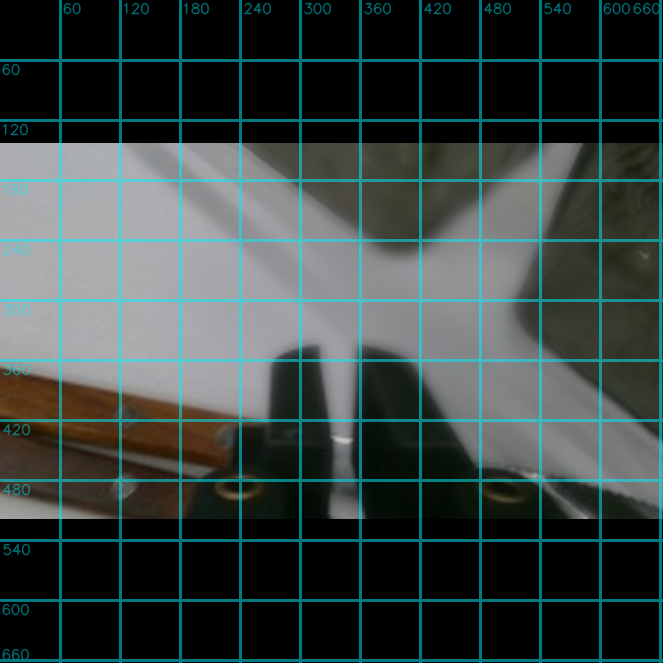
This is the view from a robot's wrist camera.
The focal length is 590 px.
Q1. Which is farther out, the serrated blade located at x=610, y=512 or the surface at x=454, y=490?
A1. The serrated blade located at x=610, y=512.

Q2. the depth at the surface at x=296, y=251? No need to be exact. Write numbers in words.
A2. Eighteen centimetres.

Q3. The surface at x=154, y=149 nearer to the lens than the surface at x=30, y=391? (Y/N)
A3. N.

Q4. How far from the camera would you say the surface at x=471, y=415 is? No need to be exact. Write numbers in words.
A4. Fifteen centimetres.

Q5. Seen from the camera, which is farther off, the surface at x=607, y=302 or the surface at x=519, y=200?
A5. The surface at x=519, y=200.

